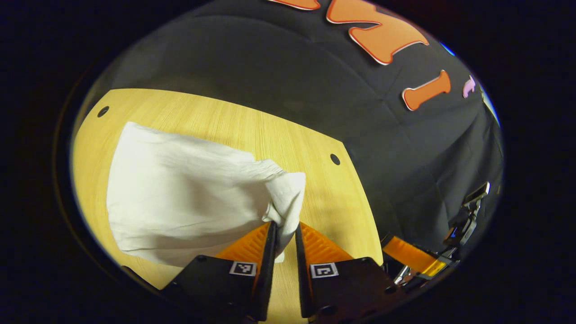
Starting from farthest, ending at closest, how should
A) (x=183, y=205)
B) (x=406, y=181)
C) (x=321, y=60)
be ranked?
(x=406, y=181) > (x=321, y=60) > (x=183, y=205)

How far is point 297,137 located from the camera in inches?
21.16

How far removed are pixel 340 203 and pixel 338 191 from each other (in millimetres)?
52

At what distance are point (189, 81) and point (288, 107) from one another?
35.9 cm

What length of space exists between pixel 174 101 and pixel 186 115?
99 mm

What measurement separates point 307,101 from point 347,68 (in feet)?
0.626

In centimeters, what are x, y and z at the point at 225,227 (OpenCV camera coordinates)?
(-9.0, 10.2, 17.5)

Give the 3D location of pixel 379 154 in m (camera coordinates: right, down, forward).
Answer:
(0.466, -0.061, 0.629)

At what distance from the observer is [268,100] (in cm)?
42.7

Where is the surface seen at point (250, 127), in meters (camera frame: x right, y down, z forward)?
(-0.118, -0.133, 0.424)

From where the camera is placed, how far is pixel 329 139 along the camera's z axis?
2.236 ft

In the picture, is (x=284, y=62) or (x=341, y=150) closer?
(x=284, y=62)

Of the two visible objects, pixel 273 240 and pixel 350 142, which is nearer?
pixel 273 240

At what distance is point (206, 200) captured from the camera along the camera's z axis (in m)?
0.187

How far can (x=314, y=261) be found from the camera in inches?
2.79

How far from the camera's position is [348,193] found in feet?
1.707

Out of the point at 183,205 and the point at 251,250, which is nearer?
the point at 251,250

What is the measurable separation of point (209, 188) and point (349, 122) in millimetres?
558

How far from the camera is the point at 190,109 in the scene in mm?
327

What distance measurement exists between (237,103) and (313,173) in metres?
0.376

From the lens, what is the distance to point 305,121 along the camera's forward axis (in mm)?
543

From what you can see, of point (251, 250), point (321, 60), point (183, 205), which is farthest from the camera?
point (321, 60)

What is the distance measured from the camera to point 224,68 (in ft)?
0.919
